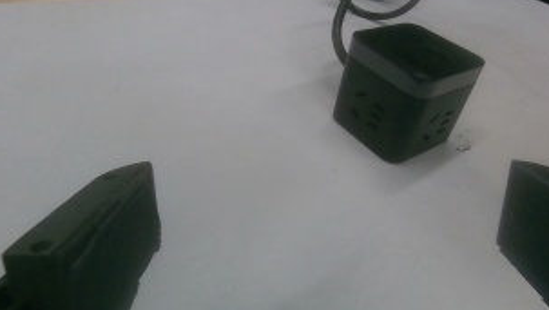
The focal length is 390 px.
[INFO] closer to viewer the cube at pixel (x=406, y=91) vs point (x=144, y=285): point (x=144, y=285)
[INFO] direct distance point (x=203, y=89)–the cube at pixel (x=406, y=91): 5 inches
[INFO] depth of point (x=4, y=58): 10 inches
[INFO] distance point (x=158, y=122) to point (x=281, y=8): 9 inches
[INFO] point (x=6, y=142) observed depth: 8 inches
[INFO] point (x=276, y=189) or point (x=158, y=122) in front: point (x=276, y=189)
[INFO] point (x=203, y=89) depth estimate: 10 inches
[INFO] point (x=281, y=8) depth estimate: 15 inches
